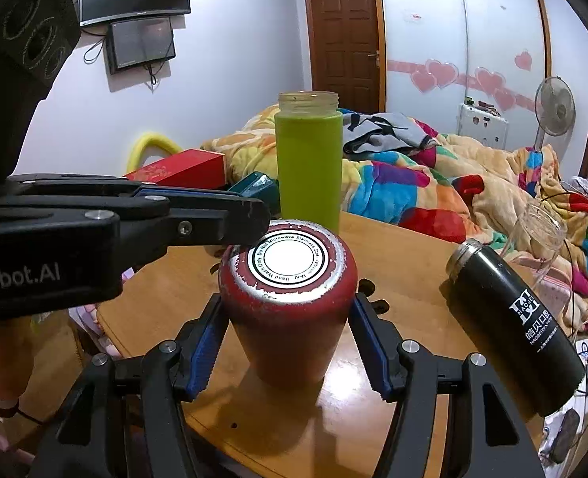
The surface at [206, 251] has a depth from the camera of 30.6 cm.
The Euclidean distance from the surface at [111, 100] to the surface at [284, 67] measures 183.1 cm.
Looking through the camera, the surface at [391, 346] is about 7.6 cm away.
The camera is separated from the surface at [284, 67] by 206.5 cm.
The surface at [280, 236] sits 10.9 cm from the camera.
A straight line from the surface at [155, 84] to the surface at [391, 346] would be 155.1 cm long.
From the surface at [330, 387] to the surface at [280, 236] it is 13.6 cm.
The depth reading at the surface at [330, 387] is 16.6 cm.
